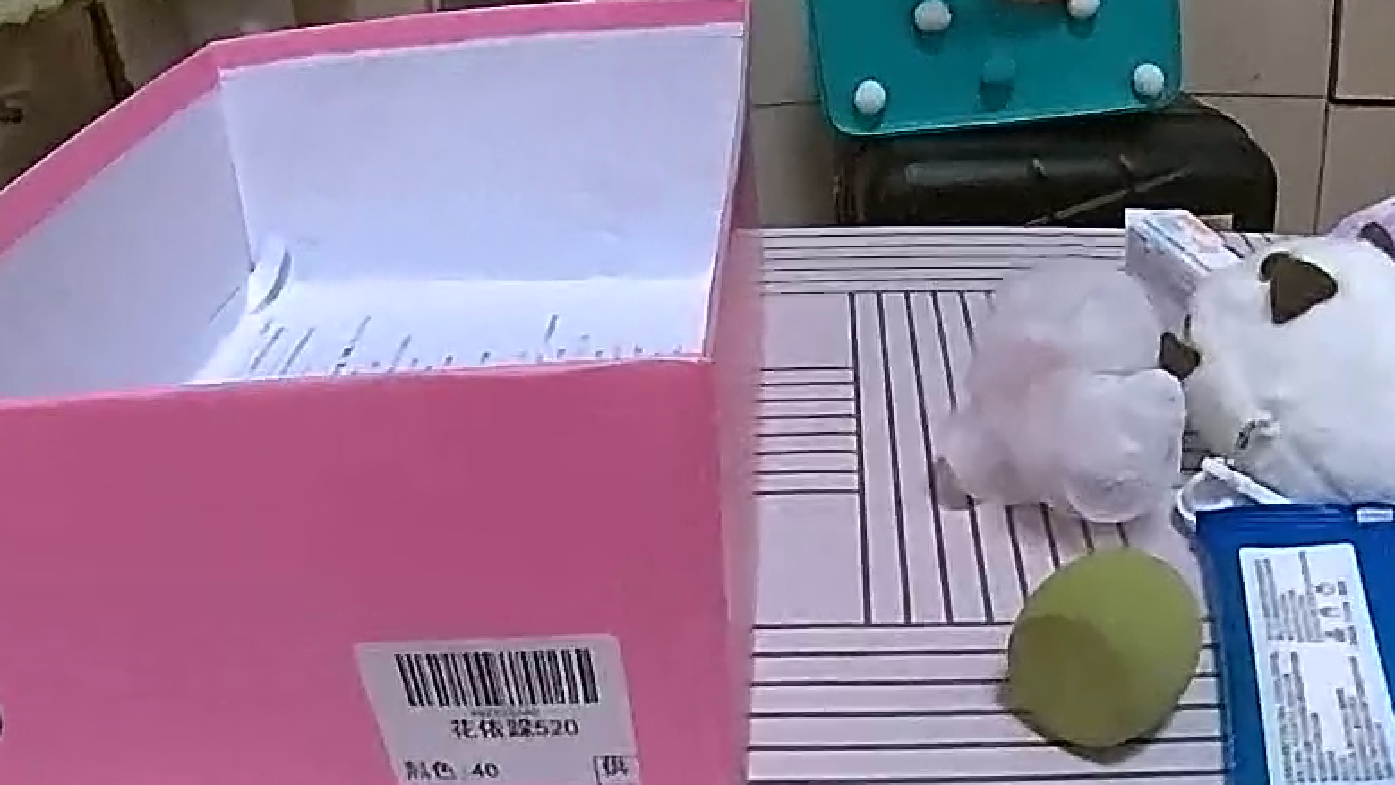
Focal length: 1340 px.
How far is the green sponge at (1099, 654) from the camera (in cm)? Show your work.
Real span: about 4.6 cm
Opposite edges: (1048, 737), (1159, 560)
Span in pixels = sqrt((1159 - 1048)^2 + (737 - 560)^2) = 209 px
Distance = focal length * real span / span in pixels = 1340 * 4.6 / 209 = 29.5 cm
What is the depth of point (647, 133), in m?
0.465
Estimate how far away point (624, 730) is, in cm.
25.3
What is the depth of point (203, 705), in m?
0.257
